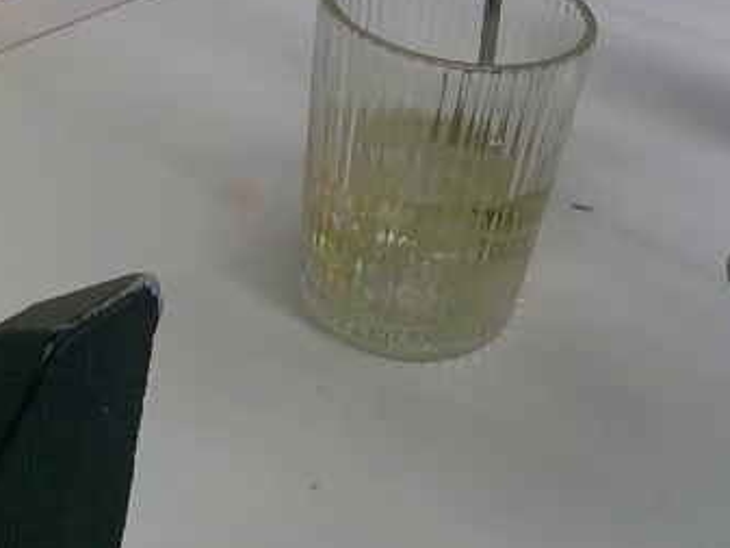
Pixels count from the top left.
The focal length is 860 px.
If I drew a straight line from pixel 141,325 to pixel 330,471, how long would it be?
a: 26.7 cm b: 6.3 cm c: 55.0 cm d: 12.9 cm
d
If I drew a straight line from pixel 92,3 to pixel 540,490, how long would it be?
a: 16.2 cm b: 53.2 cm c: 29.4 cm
c
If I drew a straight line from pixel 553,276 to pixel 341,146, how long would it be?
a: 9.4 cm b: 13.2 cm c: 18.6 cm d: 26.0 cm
a
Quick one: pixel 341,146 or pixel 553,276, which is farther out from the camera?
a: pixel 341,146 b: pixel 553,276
b
